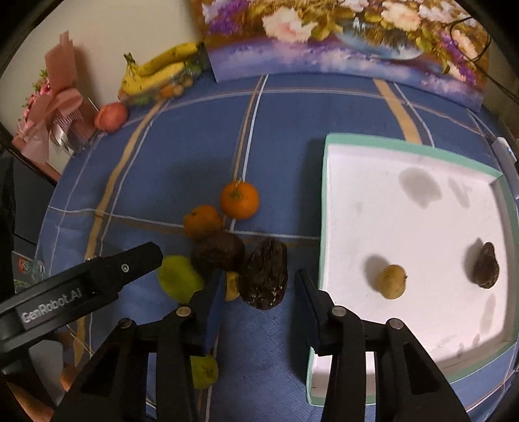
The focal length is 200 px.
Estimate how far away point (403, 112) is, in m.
0.19
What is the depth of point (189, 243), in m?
0.19
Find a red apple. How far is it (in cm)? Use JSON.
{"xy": [111, 117], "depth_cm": 30.6}
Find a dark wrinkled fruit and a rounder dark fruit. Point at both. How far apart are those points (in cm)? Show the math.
Dark wrinkled fruit: at (264, 274), depth ≈ 13.9 cm
Rounder dark fruit: at (217, 255), depth ≈ 15.0 cm
Gap across the image ≈ 3.8 cm
Depth gap = 15.0 - 13.9 = 1.1 cm
Total distance = √(gap across the image² + depth gap²) = √(3.8² + 1.1²) = 4.0 cm
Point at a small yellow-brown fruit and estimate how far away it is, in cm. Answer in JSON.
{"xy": [392, 281], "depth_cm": 11.8}
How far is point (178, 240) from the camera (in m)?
0.19
